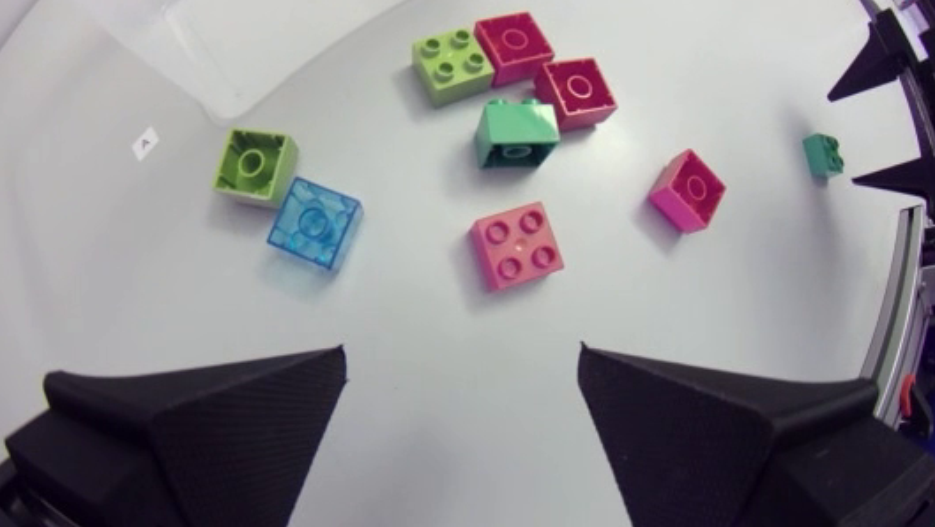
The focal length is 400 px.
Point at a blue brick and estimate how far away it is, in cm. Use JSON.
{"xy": [322, 213], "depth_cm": 16.2}
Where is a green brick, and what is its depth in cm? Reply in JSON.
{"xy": [448, 55], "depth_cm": 18.0}
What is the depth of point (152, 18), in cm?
18.7
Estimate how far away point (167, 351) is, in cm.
16.4
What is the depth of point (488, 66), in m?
0.182
